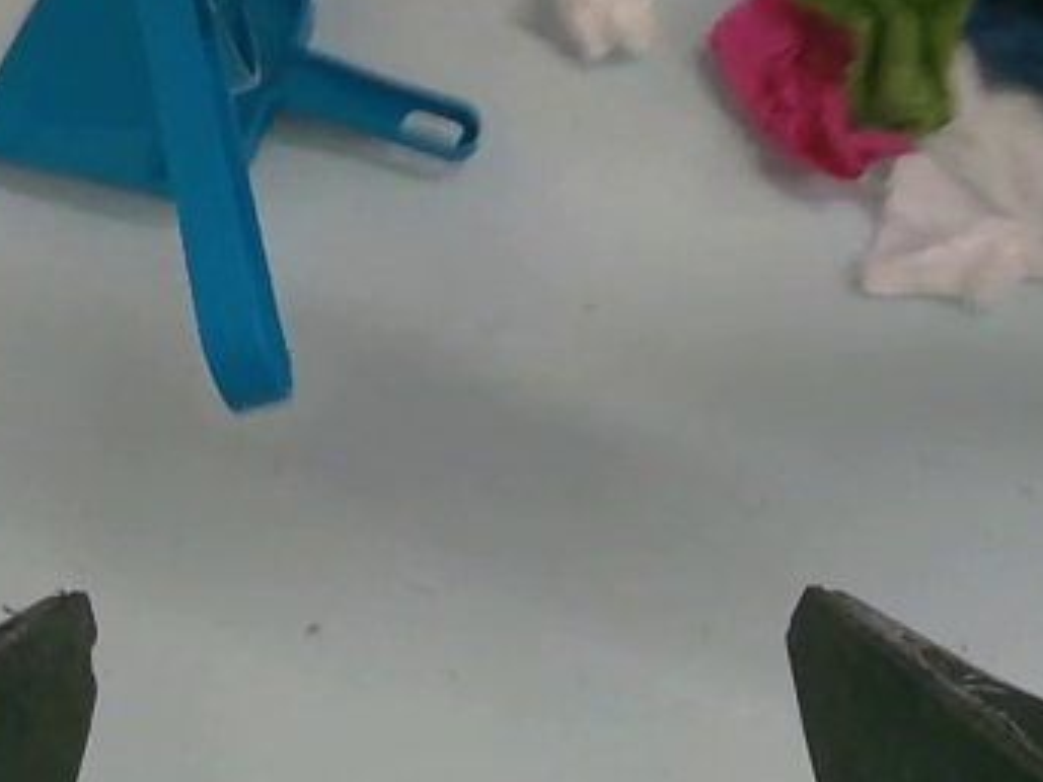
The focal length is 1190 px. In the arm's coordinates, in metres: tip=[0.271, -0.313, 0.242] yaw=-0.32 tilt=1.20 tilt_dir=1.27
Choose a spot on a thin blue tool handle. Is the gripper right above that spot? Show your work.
Thin blue tool handle: at (326, 86)
Spot straight below the gripper: (492, 753)
Offset right in the picture ≈ -0.053 m
Offset up in the picture ≈ 0.231 m
Picture right, in the arm's axes = (cos(yaw), sin(yaw)) = (cos(-0.32), sin(-0.32)) = (0.949, -0.315)
Picture up, in the arm's axes = (-sin(yaw), cos(yaw)) = (0.315, 0.949)
Move = offset right × picture right + offset up × picture up = -0.053 × (0.949, -0.315) + 0.231 × (0.315, 0.949) = (0.022, 0.236) m
Target = tip + move = (0.271, -0.313) + (0.022, 0.236) = (0.293, -0.077) m
Distance to move = √(0.022² + 0.236²) = 0.237 m
Lined up (within 0.02 m)? 0.237 ≥ 0.02, so no
